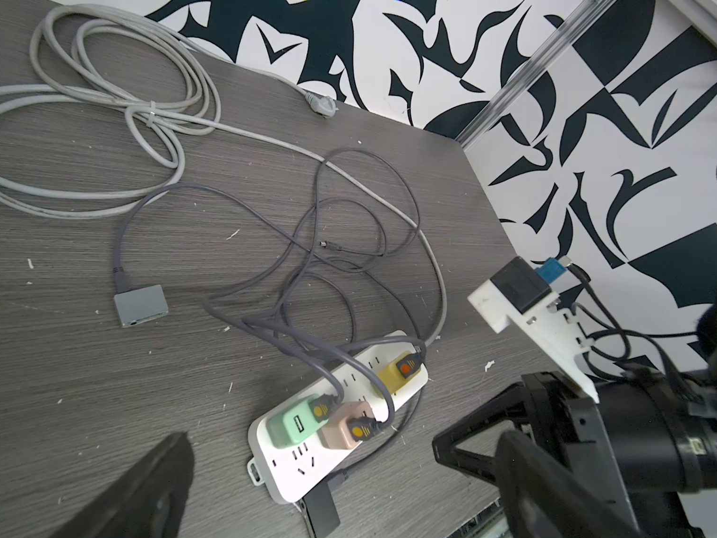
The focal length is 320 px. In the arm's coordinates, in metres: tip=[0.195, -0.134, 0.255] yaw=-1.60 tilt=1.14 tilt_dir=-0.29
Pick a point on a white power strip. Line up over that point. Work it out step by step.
White power strip: at (308, 471)
Where the gripper would land: (201, 487)
Gap right in the image ~ 0.086 m
Gap up in the image ~ 0.013 m
Image right, in the arm's axes = (cos(yaw), sin(yaw)) = (cos(-1.60), sin(-1.60)) = (-0.029, -1.000)
Image up, in the arm's axes = (-sin(yaw), cos(yaw)) = (1.000, -0.029)
Move = gap right * image right + gap up * image up = 0.086 * (-0.029, -1.000) + 0.013 * (1.000, -0.029) = (0.011, -0.086) m
New position = tip + move = (0.195, -0.134) + (0.011, -0.086) = (0.206, -0.220) m
Distance to move = sqrt(0.011**2 + (-0.086)**2) = 0.087 m
Lined up already (within 0.02 m)? 0.087 >= 0.02, so no
